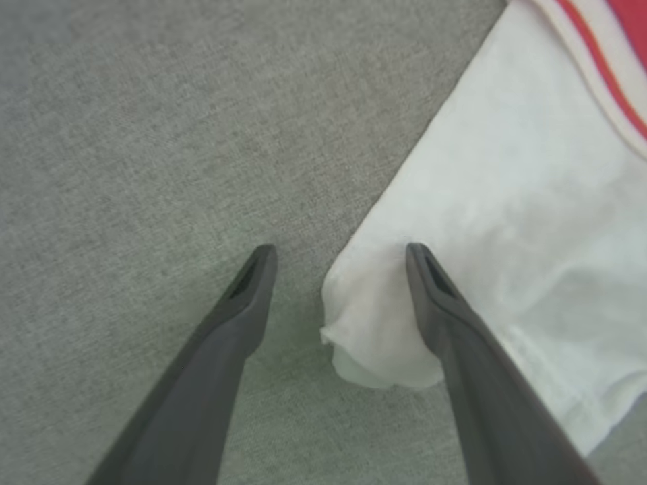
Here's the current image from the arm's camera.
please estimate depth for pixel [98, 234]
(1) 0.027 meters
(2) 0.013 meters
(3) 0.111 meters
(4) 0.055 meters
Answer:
3
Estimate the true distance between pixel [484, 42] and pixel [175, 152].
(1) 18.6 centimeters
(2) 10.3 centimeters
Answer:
2
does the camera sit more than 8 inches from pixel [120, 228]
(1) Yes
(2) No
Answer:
2
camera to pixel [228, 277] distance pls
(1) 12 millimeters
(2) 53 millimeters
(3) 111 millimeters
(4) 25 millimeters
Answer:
3
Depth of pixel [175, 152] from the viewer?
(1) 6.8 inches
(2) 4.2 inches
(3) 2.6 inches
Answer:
2
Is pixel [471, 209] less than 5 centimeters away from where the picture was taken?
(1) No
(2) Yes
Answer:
1
